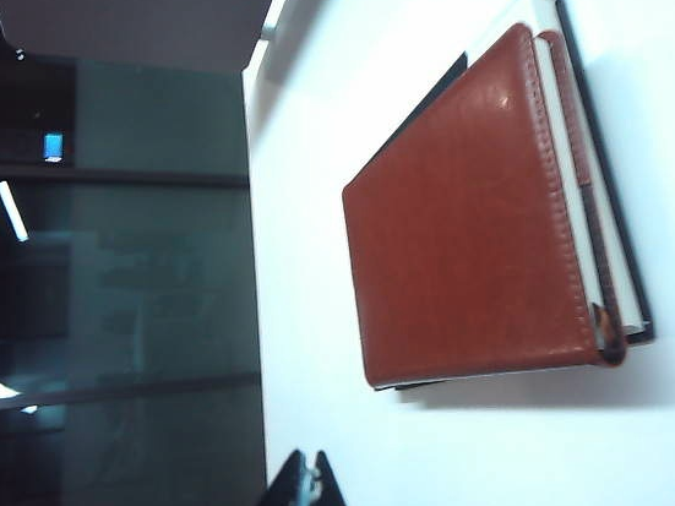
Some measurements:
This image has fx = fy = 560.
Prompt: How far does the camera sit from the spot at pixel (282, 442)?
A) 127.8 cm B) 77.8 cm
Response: B

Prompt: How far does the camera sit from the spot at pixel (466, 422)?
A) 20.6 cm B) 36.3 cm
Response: B

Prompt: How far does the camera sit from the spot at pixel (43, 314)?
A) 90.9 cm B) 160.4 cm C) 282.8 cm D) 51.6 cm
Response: C

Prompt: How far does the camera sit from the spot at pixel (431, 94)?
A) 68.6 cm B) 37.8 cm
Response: B

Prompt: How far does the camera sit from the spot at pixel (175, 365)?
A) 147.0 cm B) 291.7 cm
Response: B

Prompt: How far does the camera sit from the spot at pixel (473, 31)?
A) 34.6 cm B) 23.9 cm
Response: A

